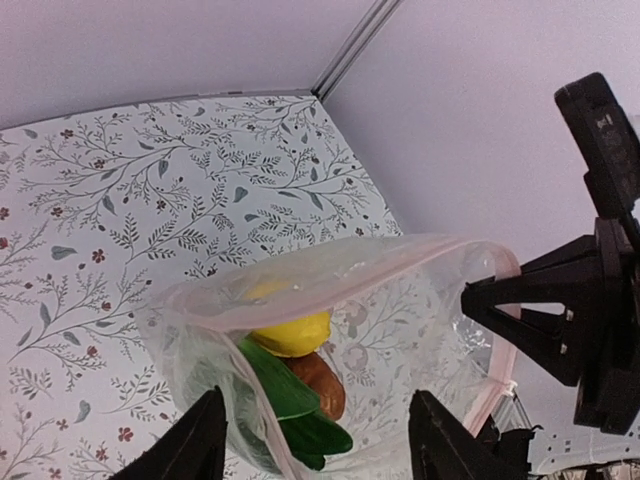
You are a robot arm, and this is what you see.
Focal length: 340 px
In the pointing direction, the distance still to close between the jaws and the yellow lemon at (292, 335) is 13.8cm.
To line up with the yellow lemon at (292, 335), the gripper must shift left.
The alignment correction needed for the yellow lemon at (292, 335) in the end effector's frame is 2.0cm to the left and 9.5cm down.
